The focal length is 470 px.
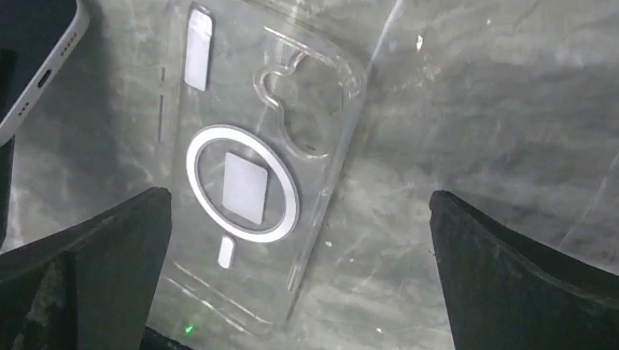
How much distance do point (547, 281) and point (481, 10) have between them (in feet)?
0.25

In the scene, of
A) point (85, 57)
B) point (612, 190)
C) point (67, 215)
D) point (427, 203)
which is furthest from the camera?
point (67, 215)

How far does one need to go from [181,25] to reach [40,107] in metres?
0.12

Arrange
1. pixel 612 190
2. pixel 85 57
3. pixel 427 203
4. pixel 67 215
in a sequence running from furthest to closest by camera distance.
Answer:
pixel 67 215, pixel 85 57, pixel 427 203, pixel 612 190

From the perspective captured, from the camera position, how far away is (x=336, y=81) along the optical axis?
0.500 feet

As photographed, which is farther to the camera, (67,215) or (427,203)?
(67,215)

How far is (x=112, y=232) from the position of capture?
4.28 inches

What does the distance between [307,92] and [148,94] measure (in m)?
0.08

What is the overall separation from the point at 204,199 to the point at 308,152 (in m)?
0.07

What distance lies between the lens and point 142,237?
126mm

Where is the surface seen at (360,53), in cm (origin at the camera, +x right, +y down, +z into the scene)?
(1.6, -3.8, 14.3)

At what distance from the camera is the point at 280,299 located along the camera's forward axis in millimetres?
222

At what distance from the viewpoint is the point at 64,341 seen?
0.296 feet

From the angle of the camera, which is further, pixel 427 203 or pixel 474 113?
pixel 427 203

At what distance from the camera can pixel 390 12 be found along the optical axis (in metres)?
0.13

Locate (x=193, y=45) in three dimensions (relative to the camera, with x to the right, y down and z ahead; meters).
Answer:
(-0.044, -0.048, 0.173)

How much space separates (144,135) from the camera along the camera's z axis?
21.1cm

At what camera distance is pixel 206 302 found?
25.2 cm

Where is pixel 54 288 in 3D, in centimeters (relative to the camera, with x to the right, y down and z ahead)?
(-4.6, 2.0, 8.6)

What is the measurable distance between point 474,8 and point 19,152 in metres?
0.26

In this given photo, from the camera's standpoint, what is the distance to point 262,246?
0.21 metres

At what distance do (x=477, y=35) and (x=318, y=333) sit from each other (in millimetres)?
152

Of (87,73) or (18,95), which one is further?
(87,73)
